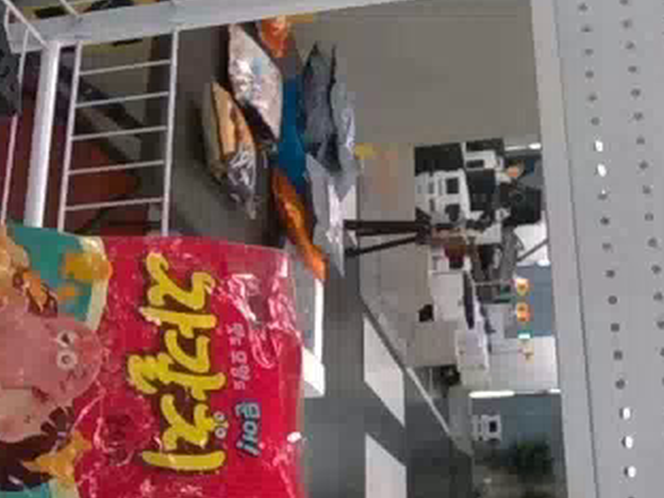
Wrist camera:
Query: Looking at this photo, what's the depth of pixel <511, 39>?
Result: 214.8 cm
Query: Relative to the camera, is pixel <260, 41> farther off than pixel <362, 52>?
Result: No
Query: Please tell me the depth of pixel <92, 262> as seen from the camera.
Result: 46.4 cm
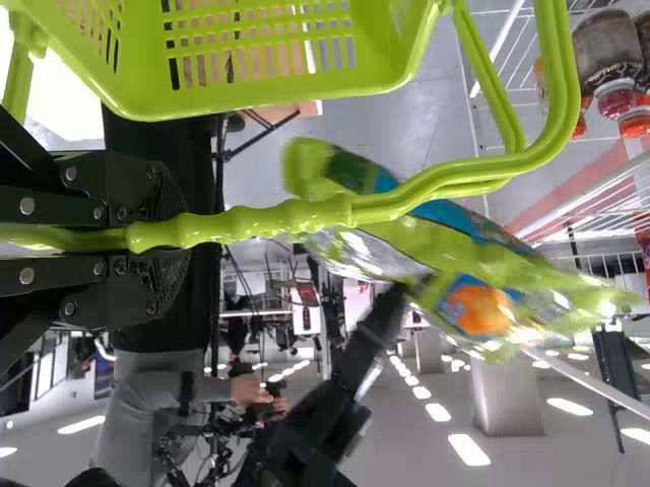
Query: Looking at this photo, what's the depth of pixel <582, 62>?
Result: 52.6 cm
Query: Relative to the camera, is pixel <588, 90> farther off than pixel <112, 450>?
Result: No
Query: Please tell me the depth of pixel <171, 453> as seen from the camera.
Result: 113.0 cm
